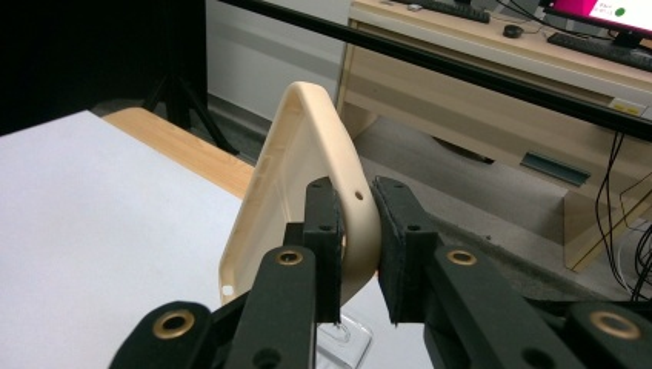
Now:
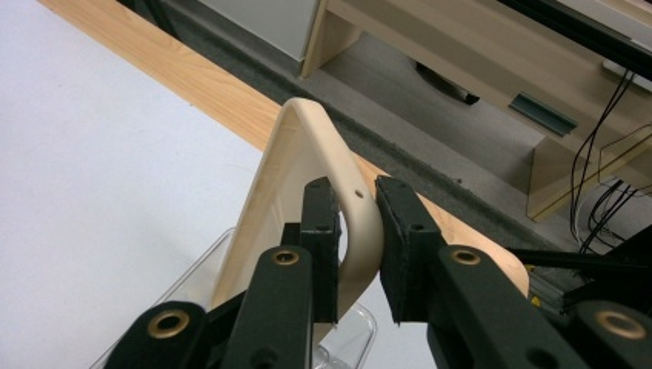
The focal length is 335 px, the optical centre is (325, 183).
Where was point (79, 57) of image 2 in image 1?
[176, 178]
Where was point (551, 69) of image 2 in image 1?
[550, 129]
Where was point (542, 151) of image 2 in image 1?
[569, 201]
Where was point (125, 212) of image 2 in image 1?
[215, 279]
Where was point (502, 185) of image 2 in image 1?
[534, 238]
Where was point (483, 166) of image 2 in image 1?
[512, 221]
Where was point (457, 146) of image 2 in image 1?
[482, 204]
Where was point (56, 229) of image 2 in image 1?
[177, 292]
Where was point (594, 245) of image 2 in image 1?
[646, 291]
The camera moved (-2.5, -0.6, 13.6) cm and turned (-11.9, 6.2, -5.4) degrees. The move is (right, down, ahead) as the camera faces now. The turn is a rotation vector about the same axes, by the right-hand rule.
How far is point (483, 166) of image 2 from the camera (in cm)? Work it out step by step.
In image 1: (512, 221)
Lens distortion: small
With the camera's turn undone = (512, 221) rotated by (11.9, -6.2, 5.4) degrees = (465, 166)
Parallax in x = 465 − 483 = -18 px
Pixels from centre = 465 − 325 = 140 px
Depth = (focal length × move right − pixels from centre × move ahead) ÷ parallax = (335 × (-2.5) − 140 × 13.6) ÷ (-18) = (-837.5 − 1904) ÷ (-18) = -2741.5 ÷ (-18) = 152.3 cm
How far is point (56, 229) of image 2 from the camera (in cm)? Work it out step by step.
In image 1: (177, 292)
Lens distortion: small
With the camera's turn undone = (177, 292) rotated by (11.9, -6.2, 5.4) degrees = (132, 207)
Parallax in x = 132 − 56 = 76 px
Pixels from centre = 132 − 325 = -193 px
Depth = (focal length × move right − pixels from centre × move ahead) ÷ parallax = (335 × (-2.5) − (-193) × 13.6) ÷ 76 = (-837.5 − (-2624.8)) ÷ 76 = 1787.3 ÷ 76 = 23.5 cm
